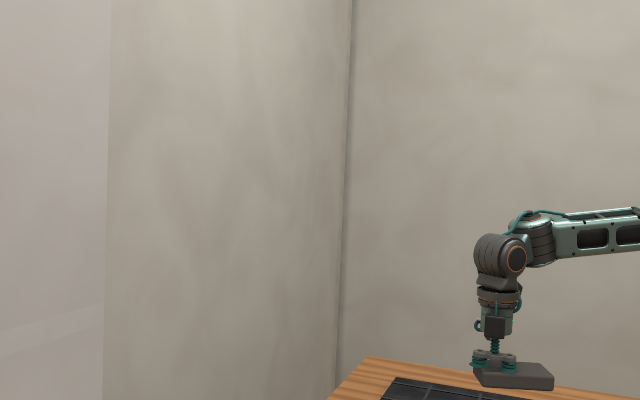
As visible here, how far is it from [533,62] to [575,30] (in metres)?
0.21

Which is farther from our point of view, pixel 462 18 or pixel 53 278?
pixel 462 18

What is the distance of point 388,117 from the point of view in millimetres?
2862

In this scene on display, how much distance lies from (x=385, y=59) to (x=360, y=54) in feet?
0.43

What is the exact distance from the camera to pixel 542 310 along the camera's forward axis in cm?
264.9

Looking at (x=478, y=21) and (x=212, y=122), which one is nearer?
(x=212, y=122)

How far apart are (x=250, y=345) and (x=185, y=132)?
0.84 metres

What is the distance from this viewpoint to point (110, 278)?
53.39 inches

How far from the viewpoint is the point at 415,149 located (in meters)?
2.82

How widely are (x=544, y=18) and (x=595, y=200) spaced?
834 mm

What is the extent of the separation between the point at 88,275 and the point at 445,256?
7.225 feet

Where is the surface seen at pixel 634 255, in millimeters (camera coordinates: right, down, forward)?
(1348, 238, 2512)

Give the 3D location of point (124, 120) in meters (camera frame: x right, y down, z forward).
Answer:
(-0.456, -0.186, 1.369)

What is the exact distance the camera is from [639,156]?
2.49 metres

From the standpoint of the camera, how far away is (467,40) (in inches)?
107.06

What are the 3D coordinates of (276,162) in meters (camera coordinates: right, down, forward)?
(-0.162, -0.139, 2.177)

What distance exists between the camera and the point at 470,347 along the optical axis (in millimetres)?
2766

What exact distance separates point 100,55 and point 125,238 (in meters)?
0.69

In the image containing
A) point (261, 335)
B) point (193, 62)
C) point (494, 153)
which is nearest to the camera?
point (193, 62)

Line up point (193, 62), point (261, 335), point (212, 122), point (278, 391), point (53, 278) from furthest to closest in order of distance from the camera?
point (278, 391)
point (261, 335)
point (212, 122)
point (193, 62)
point (53, 278)

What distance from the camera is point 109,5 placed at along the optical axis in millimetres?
800

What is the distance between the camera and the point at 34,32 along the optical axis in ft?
2.25

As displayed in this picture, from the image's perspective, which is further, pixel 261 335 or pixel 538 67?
pixel 538 67
